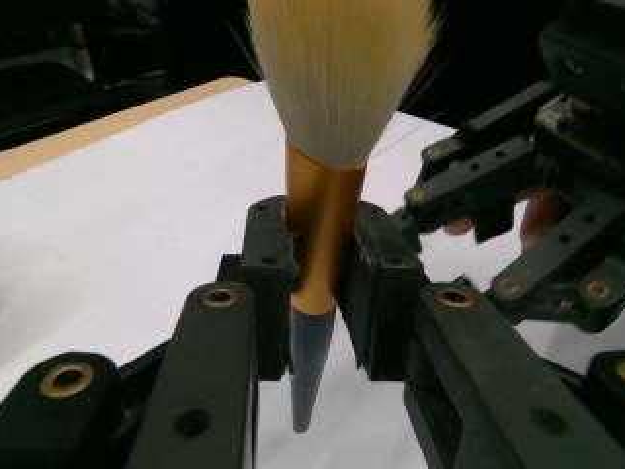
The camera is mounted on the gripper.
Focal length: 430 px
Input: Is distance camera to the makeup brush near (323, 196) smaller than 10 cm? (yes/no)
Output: Yes.
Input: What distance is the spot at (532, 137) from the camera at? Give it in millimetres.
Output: About 182 mm.
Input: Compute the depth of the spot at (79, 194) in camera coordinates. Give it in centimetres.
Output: About 36.2 cm.
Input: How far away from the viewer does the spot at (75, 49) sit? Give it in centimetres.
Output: About 151.3 cm.
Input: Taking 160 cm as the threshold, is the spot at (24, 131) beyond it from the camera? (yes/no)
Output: No.
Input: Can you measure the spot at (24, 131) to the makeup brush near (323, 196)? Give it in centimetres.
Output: About 117.8 cm.
